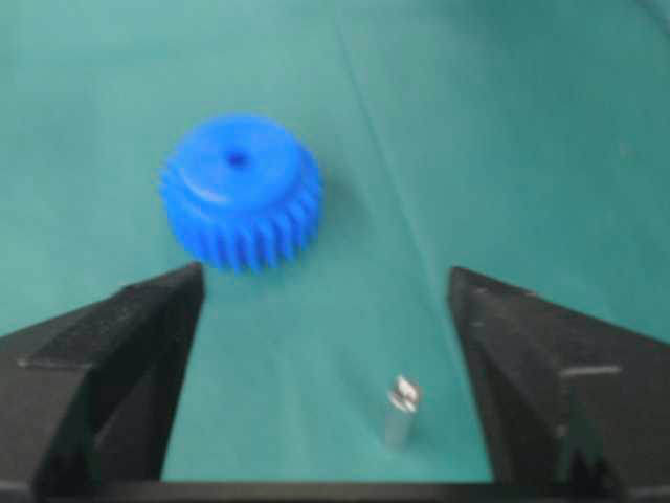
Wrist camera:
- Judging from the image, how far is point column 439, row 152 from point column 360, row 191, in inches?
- Straight line: 2 in.
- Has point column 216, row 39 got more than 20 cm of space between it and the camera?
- yes
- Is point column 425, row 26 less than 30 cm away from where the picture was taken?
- no
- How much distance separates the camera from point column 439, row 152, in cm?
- Point column 439, row 152 sits about 40 cm away.
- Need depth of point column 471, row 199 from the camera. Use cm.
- I'd estimate 37 cm.
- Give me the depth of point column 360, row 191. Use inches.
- 15 in from the camera.
